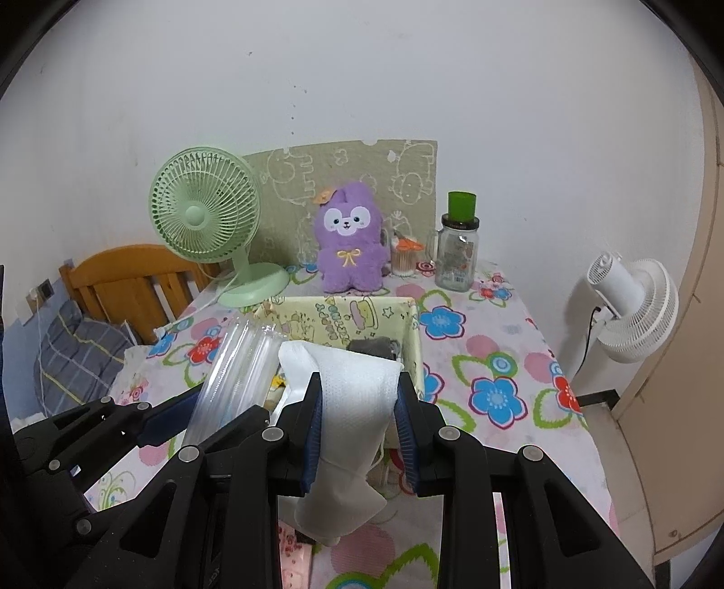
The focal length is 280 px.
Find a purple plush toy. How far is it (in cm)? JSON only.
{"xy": [353, 256], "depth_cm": 51.2}
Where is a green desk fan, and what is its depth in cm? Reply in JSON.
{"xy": [204, 193], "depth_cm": 36.4}
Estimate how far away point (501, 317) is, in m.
0.446
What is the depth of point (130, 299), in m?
0.740
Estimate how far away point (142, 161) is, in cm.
51.0
